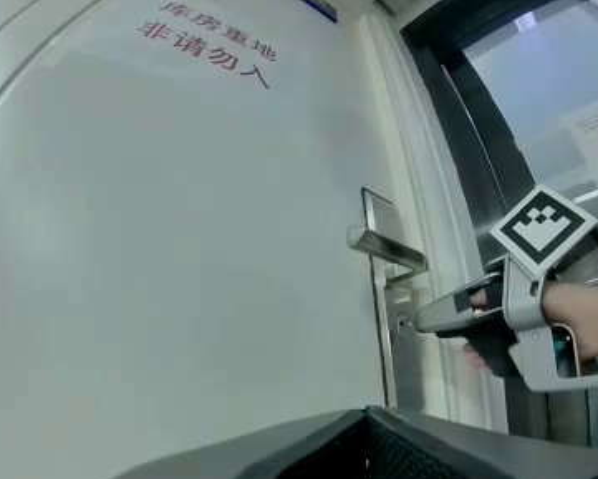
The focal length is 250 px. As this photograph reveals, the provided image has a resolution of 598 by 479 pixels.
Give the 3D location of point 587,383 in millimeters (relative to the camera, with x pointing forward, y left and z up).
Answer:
(77, -184, -87)

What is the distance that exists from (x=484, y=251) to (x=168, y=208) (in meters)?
0.641

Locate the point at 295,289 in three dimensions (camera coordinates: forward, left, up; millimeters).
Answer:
(238, 4, -47)

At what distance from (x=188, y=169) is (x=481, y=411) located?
0.482m

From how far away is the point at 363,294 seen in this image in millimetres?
283

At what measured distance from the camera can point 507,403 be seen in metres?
0.346

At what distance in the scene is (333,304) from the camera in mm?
255

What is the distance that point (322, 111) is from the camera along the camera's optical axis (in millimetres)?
380

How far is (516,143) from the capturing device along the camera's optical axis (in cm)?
59.3

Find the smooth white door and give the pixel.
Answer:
(110,312)

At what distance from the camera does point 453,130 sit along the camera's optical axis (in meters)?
0.699

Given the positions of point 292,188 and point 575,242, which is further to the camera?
point 292,188

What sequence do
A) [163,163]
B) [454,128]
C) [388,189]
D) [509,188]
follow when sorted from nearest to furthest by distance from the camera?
[163,163]
[388,189]
[509,188]
[454,128]

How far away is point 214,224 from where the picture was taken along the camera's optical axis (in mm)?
220

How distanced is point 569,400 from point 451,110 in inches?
37.80

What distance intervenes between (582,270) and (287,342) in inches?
10.51

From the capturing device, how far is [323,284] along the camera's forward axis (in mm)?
259

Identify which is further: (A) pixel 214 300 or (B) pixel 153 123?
(B) pixel 153 123
